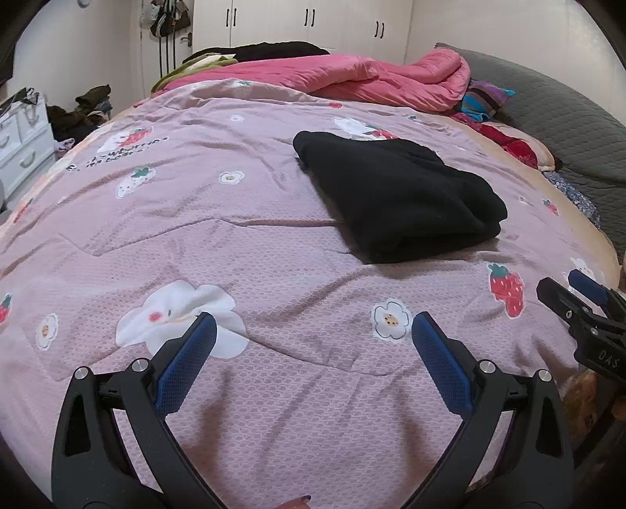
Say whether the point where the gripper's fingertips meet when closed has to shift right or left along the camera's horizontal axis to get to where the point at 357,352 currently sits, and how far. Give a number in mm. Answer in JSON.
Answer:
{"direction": "right", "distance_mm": 28}

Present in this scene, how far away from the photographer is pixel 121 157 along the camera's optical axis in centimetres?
32.1

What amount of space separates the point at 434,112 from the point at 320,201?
3.869ft

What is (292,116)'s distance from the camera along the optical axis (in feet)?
1.665

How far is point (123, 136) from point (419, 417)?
0.707 meters

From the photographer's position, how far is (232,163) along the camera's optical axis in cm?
31.8

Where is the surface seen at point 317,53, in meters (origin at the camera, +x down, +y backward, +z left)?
(-0.943, -0.879, -0.023)

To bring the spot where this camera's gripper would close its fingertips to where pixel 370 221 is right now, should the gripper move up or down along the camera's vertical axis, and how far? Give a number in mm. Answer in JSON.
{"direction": "up", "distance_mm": 58}

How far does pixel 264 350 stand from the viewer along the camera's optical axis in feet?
0.448

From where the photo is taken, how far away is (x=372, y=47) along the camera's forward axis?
1.950 metres

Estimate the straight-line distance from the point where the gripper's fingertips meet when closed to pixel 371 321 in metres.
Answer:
0.052

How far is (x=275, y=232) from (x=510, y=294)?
0.250 metres

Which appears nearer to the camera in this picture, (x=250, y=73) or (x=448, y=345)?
(x=448, y=345)

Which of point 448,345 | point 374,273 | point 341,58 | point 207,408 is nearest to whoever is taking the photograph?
point 448,345

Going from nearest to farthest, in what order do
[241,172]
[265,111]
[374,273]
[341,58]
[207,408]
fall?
[207,408] → [374,273] → [241,172] → [265,111] → [341,58]

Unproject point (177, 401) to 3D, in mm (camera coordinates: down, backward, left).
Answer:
(55, -64, 49)

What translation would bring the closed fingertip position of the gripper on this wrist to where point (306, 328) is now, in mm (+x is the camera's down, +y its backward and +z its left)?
(16, -20, 4)

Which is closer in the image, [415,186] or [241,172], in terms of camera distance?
[415,186]

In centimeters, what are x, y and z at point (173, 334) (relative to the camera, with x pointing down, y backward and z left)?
(5.4, -12.9, 8.9)

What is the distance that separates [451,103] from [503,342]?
4.644 ft

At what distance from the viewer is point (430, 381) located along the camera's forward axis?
12.6cm

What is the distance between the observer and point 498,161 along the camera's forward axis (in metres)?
0.521

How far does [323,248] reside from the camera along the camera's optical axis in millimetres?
218

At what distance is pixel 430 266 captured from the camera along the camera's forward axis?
0.206m

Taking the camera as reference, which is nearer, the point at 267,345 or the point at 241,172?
the point at 267,345

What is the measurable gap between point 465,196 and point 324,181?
161 millimetres

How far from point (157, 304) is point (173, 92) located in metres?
0.672
